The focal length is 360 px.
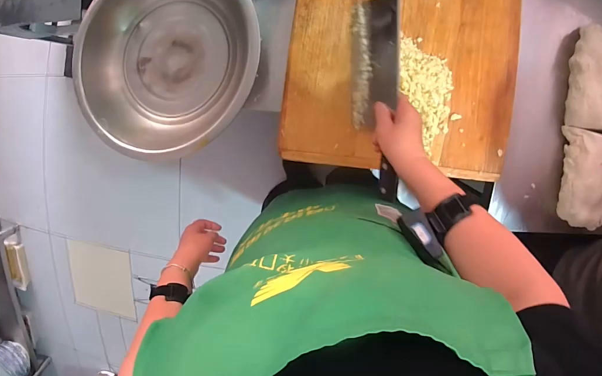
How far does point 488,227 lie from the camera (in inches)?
15.34

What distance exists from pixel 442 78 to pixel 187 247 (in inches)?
20.91

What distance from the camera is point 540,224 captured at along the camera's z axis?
69.1cm

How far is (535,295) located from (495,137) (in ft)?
1.251

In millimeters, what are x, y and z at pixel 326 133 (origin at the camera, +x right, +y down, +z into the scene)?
(45, -96, 626)

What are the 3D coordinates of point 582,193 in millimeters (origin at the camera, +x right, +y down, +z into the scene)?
(593, 19, 594)

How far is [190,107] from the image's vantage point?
0.626m

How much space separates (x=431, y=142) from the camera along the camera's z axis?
61.5 centimetres

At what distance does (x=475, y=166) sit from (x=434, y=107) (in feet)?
0.473

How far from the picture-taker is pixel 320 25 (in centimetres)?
57.3

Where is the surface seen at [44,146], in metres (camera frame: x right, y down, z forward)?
(-1.264, -0.182, 1.421)

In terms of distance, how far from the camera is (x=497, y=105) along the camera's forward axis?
1.949 ft

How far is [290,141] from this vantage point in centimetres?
62.6

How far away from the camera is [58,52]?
131.6 centimetres

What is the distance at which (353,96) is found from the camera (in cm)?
58.7
